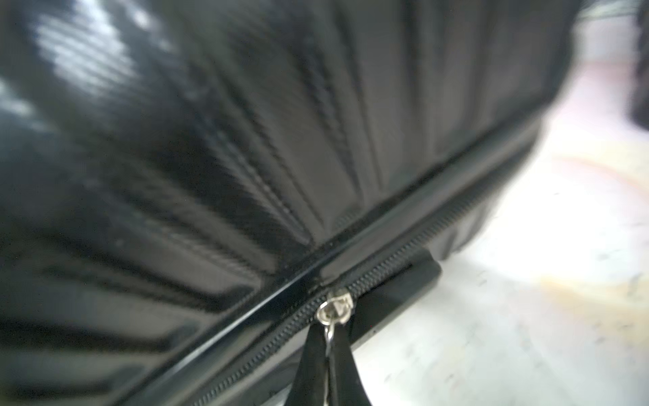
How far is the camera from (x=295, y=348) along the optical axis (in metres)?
0.095

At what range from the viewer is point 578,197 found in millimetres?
177

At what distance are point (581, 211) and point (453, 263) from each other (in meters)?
0.100

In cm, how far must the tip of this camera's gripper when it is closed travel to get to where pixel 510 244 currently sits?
16.9

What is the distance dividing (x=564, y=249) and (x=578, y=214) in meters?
0.031

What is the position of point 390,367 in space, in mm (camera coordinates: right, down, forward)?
(50, 112, 163)

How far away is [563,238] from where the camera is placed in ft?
0.549

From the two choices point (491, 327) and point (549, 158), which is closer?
point (491, 327)

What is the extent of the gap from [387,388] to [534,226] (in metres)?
0.159

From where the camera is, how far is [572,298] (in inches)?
5.87

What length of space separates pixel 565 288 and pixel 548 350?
41 mm

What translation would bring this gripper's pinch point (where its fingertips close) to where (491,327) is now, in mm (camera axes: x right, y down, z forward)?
(116, 31, 60)

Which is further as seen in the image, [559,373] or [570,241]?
[570,241]

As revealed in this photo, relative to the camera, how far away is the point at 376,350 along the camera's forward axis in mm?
171

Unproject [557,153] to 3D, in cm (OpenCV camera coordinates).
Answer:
(20.9, -3.8, 20.1)

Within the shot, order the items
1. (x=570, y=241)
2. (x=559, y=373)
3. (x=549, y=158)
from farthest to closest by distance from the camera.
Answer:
(x=549, y=158) → (x=570, y=241) → (x=559, y=373)

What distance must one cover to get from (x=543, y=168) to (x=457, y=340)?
0.517ft

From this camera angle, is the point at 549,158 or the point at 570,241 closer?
the point at 570,241

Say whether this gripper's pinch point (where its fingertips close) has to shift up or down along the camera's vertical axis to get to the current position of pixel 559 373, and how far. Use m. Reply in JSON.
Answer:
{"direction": "down", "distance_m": 0.046}

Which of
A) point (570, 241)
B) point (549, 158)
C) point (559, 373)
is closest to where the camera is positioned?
point (559, 373)

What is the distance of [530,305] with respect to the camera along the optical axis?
155 mm

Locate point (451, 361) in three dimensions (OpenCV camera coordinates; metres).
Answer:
(0.088, 0.102, 0.154)

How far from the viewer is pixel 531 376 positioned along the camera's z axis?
13.8 centimetres

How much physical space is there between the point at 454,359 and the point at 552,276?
8.8cm

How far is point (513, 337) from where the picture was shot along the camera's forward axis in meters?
0.149

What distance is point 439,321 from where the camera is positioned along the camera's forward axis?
16.7cm
